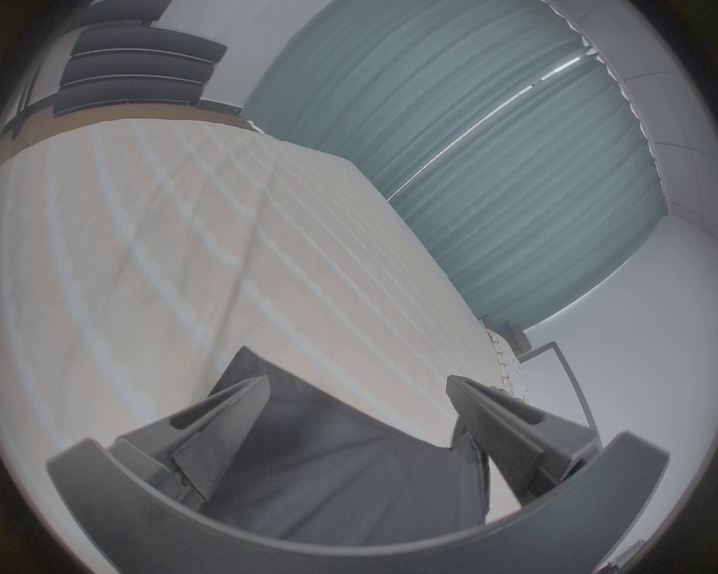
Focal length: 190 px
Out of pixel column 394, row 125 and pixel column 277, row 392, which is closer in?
Pixel column 277, row 392.
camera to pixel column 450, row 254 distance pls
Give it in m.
1.397 m.
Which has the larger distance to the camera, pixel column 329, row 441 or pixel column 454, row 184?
Pixel column 454, row 184.
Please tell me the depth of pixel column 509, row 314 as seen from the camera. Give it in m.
1.505 m.
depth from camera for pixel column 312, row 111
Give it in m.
1.149 m.
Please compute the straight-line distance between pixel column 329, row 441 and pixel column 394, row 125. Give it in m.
1.576 m.
